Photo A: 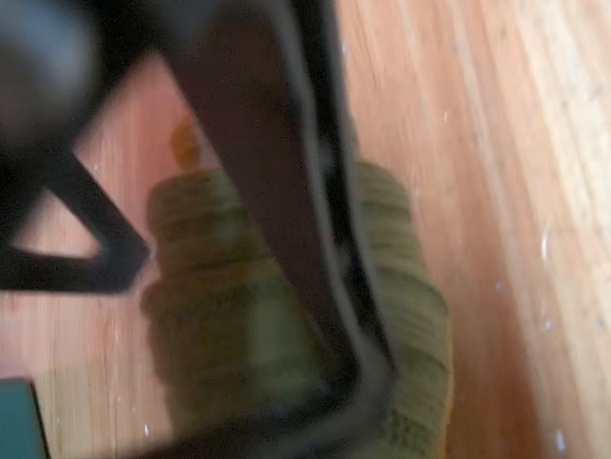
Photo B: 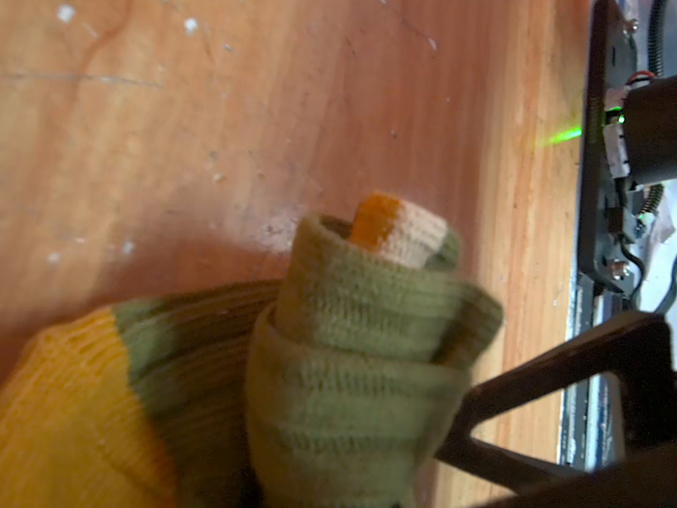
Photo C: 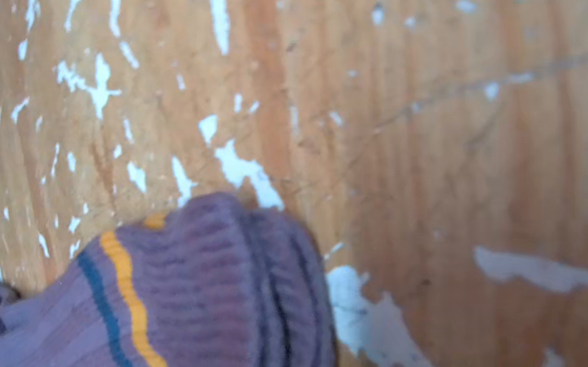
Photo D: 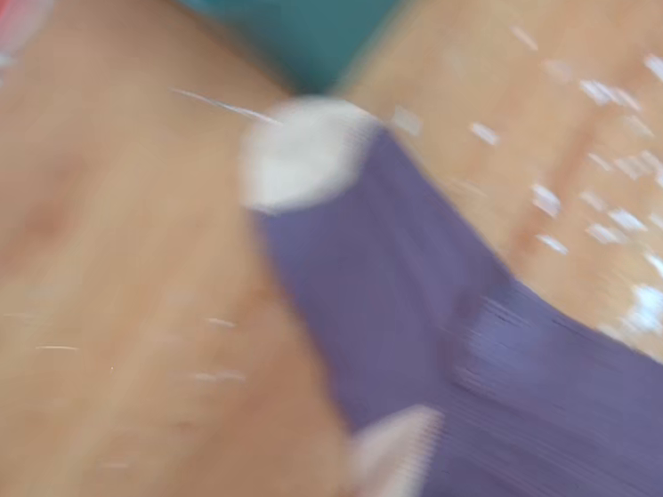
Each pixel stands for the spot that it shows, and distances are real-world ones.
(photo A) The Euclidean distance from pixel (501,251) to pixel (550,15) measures 5.6 cm.
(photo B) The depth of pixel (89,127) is 7.9 cm.
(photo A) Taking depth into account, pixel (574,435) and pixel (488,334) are 2.8 cm apart.
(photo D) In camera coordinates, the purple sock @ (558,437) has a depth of 21.1 cm.
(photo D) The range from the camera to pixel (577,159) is 25.2 cm.
